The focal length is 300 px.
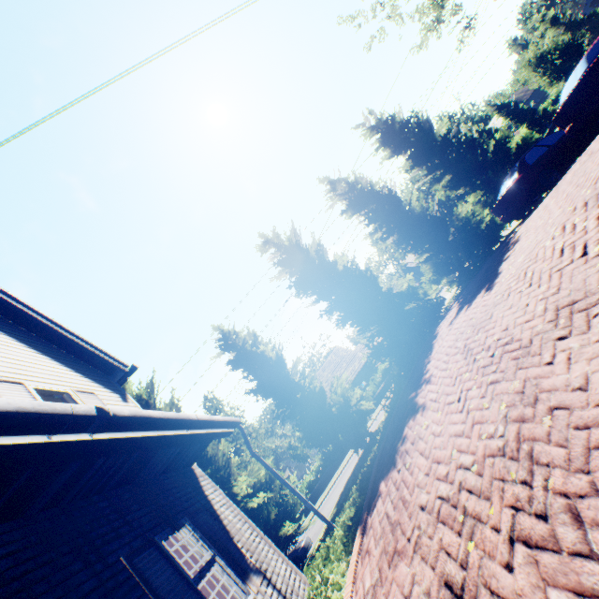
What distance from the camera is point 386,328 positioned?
14.1 metres

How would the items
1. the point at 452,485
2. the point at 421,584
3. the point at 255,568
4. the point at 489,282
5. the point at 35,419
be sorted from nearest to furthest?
1. the point at 35,419
2. the point at 421,584
3. the point at 452,485
4. the point at 255,568
5. the point at 489,282

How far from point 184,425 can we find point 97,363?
509 cm

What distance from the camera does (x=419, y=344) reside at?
1202 cm

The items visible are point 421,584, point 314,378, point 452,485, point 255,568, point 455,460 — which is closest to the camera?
point 421,584

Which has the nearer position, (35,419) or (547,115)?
(35,419)

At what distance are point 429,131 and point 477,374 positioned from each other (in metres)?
18.6

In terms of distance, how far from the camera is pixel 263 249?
56.6ft

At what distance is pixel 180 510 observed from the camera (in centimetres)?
521

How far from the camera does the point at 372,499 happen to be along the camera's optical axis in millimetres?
5410

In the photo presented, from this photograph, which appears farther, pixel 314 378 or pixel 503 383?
pixel 314 378

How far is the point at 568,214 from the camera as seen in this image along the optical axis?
15.9 feet

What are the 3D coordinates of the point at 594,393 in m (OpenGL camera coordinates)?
(2.22, -0.71, -2.25)

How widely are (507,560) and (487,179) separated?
19543mm

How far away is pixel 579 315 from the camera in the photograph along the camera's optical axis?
117 inches

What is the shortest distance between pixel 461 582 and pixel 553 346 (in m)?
2.31

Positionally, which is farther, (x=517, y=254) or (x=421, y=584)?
(x=517, y=254)

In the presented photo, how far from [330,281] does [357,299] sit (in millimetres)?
2110

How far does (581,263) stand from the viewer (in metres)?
3.55

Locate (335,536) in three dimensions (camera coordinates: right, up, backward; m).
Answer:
(0.73, -4.83, -6.09)

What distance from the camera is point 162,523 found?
15.1 feet

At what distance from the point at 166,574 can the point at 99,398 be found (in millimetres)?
4250

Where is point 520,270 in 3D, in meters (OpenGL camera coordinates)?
(4.01, 0.53, -5.43)
